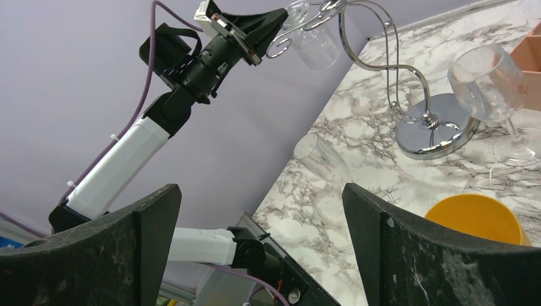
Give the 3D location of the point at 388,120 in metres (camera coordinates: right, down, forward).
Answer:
(0.272, -0.079, 0.643)

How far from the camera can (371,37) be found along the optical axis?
3.101 ft

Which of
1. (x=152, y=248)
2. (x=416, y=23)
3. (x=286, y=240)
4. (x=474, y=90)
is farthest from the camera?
(x=416, y=23)

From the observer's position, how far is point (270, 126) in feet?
2.880

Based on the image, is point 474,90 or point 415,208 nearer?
point 474,90

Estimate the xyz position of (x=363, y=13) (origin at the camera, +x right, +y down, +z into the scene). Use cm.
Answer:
(29.6, -45.7, 89.0)

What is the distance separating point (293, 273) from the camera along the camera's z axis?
0.586 metres

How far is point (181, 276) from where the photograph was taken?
836 millimetres

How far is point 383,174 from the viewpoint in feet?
1.857

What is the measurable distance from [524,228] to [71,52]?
0.896 m

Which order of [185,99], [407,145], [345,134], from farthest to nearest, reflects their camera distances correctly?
1. [345,134]
2. [407,145]
3. [185,99]

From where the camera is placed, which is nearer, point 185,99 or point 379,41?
point 185,99

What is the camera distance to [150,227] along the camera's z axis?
11.3 cm

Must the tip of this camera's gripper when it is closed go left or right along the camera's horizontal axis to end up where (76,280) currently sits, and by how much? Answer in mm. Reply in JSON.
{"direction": "left", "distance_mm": 45}

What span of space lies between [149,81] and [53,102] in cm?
35.3

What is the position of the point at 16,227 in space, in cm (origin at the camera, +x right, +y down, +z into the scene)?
(-57.4, 16.3, 61.6)

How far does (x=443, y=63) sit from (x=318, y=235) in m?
0.476

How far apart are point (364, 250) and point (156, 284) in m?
0.090

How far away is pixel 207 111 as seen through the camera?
787 mm

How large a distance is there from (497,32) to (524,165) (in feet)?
1.078

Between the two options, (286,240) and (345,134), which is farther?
(345,134)

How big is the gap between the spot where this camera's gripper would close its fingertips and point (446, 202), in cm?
22.1

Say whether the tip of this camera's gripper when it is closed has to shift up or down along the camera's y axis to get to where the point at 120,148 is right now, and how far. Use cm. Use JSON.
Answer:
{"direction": "up", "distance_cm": 2.9}

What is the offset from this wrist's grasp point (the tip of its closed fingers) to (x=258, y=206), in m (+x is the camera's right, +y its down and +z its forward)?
(-0.038, 0.149, 0.754)

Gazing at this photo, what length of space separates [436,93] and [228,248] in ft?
1.756

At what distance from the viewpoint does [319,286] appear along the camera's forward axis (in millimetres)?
529

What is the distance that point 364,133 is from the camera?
681 mm
